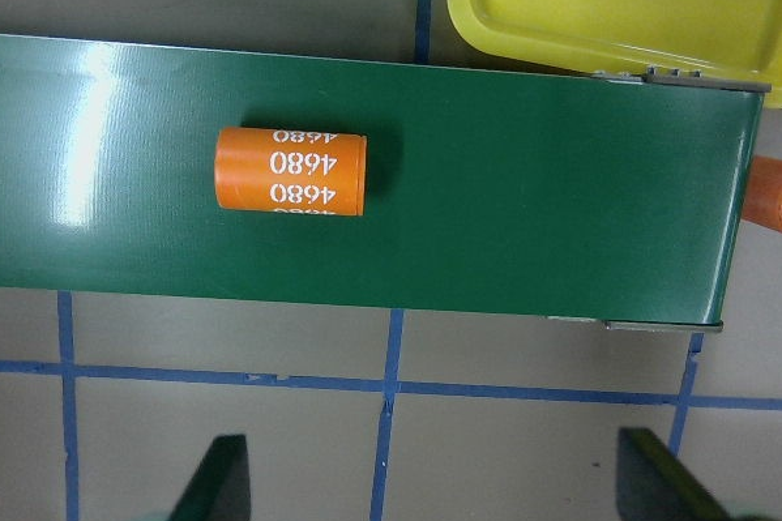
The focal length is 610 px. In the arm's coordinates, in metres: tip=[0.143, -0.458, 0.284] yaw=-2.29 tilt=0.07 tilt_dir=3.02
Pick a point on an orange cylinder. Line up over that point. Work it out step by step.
Orange cylinder: pixel (269, 170)
Going straight down, the gripper lands at: (389, 260)
Error right in the picture ≈ -0.065 m
Error up in the picture ≈ 0.060 m
Picture right, in the arm's axes = (cos(yaw), sin(yaw)) = (cos(-2.29), sin(-2.29)) = (-0.659, -0.752)
Picture up, in the arm's axes = (-sin(yaw), cos(yaw)) = (0.752, -0.659)
Move = error right × picture right + error up × picture up = -0.065 × (-0.659, -0.752) + 0.060 × (0.752, -0.659) = (0.088, 0.009) m
Goal = tip + move = (0.143, -0.458) + (0.088, 0.009) = (0.231, -0.449) m
Length of the move = √(0.088² + 0.009²) = 0.088 m
Lined up already (within 0.02 m)? 0.088 ≥ 0.02, so no
